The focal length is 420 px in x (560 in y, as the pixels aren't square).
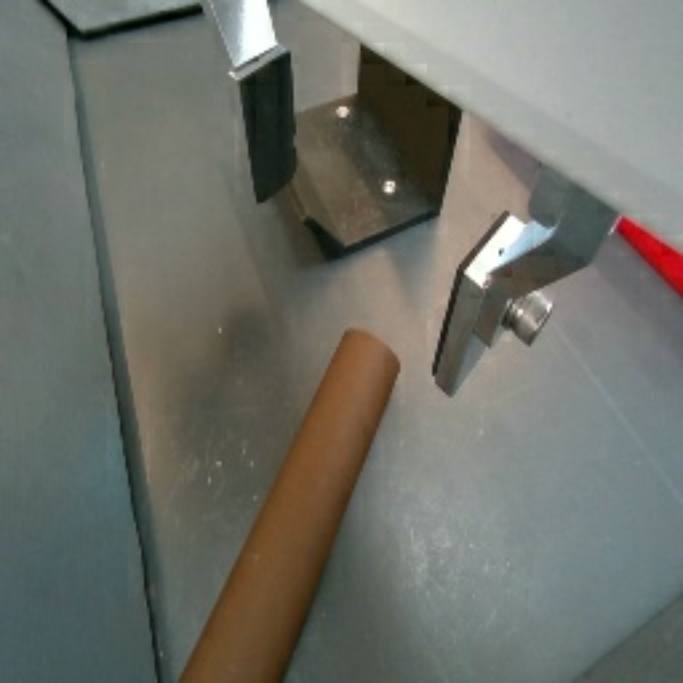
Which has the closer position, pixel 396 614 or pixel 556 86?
pixel 556 86

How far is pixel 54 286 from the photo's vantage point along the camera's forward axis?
227 mm

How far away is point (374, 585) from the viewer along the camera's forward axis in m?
0.189

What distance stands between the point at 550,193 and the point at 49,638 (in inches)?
7.56

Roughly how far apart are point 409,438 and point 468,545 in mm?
48

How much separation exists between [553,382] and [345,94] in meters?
0.248

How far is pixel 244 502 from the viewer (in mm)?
205

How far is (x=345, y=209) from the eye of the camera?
0.944 ft

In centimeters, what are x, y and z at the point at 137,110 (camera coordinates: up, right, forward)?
(14.6, -16.5, 34.8)

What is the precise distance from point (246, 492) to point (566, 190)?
6.72 inches

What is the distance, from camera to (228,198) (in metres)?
0.301

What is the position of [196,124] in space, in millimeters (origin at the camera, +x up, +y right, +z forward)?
(134, -113, 340)

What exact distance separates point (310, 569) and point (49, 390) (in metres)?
0.137

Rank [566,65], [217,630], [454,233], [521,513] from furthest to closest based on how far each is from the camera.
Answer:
1. [454,233]
2. [521,513]
3. [217,630]
4. [566,65]

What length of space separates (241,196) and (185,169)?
51 mm

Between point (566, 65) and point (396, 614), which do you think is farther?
point (396, 614)

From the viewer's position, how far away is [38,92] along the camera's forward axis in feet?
1.017

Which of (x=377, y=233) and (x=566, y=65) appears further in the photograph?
(x=377, y=233)

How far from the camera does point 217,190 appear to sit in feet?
1.001

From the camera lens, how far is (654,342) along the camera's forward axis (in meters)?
0.251

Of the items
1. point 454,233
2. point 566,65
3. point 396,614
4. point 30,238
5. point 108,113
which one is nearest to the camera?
point 566,65

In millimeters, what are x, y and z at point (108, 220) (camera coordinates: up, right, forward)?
(64, -159, 290)

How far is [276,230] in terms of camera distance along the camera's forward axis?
0.944 ft
